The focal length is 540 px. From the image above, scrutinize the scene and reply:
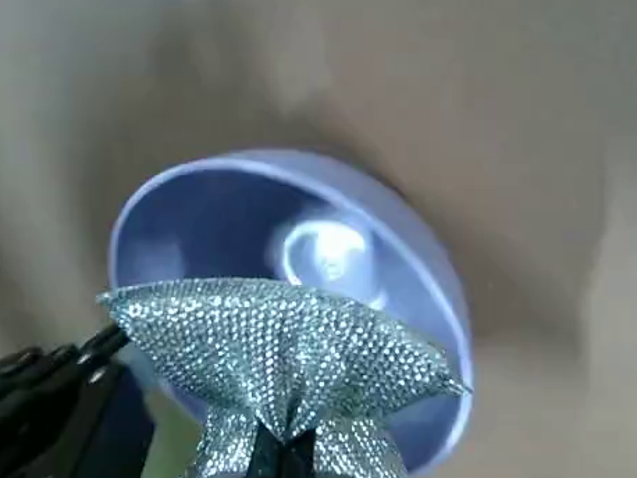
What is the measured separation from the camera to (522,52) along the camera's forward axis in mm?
170

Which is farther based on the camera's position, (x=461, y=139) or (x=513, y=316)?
(x=513, y=316)

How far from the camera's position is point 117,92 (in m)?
0.245

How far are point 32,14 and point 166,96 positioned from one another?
75mm

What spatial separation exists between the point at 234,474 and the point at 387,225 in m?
0.081

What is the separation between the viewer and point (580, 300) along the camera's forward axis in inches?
7.91

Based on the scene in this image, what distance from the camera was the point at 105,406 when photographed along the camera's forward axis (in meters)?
0.175

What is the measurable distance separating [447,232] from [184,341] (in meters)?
0.117

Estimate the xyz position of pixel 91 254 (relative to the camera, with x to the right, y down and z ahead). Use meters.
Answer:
(-0.132, 0.009, 0.312)

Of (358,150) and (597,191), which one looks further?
(358,150)

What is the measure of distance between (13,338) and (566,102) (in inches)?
15.80

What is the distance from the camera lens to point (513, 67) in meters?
0.173

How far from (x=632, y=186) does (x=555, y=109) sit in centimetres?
3.6

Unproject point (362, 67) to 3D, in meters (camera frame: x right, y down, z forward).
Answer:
(0.016, -0.061, 0.193)

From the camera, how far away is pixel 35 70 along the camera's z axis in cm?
26.0

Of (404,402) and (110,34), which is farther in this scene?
(110,34)

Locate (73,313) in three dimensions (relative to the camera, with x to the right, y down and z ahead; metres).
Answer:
(-0.160, 0.049, 0.349)

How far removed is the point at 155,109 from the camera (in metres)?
0.241

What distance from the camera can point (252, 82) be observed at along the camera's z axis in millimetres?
214

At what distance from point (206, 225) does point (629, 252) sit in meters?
0.158

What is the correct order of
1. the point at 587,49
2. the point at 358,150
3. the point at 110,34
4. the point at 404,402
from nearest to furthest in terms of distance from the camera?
the point at 404,402
the point at 587,49
the point at 358,150
the point at 110,34

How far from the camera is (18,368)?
0.191m

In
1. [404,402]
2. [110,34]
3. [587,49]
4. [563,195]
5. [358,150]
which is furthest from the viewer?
[110,34]
